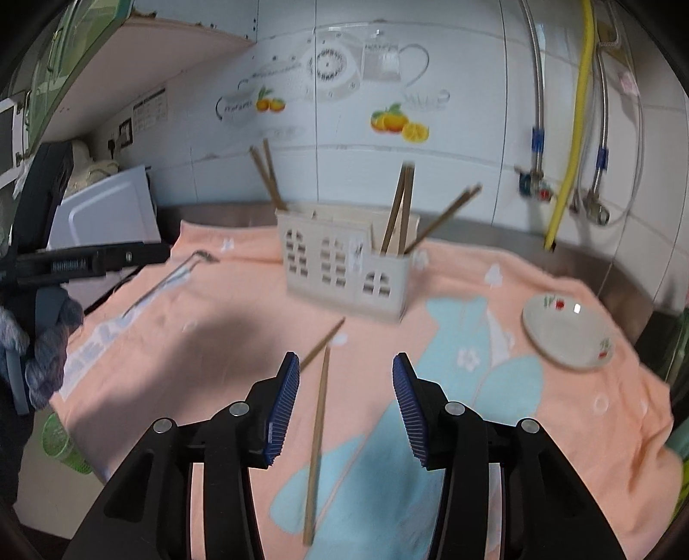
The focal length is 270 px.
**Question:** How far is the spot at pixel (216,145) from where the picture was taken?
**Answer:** 46.9 cm

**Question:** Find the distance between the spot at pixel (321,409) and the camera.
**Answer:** 25.8 cm

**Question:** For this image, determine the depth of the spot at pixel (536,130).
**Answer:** 27.3 cm

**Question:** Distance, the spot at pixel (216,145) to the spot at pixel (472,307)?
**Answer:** 60.8 cm

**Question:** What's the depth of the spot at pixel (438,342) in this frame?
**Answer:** 34.1 cm

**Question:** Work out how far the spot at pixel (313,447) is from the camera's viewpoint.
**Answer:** 22.2 cm

